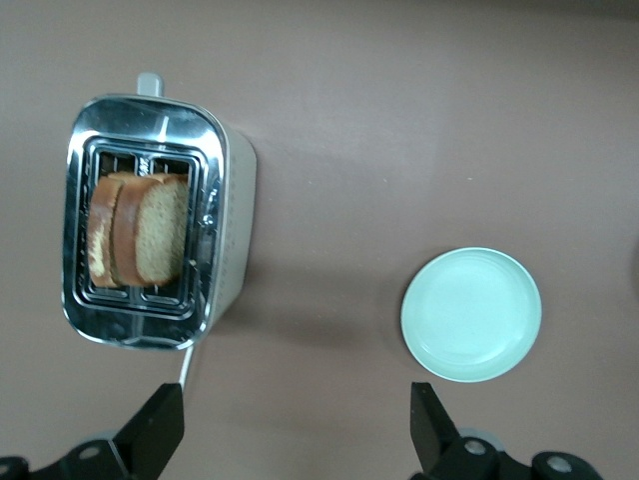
The gripper's remaining advance to be level with the slice seen at <150, 220> is 18.3 centimeters.
The picture puts the toaster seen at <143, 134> at a depth of 35.6 centimeters.
Judging by the wrist camera, the tool tip reaches alignment with the toaster by moving up.
In the wrist camera image, the vertical offset of the slice seen at <150, 220> from the gripper's pointing line is 6.7 centimeters up.
Relative to my fingers, the toaster is on my left.
The horizontal offset in the image from the tool tip to the slice seen at <150, 220> is 14.3 centimeters left.
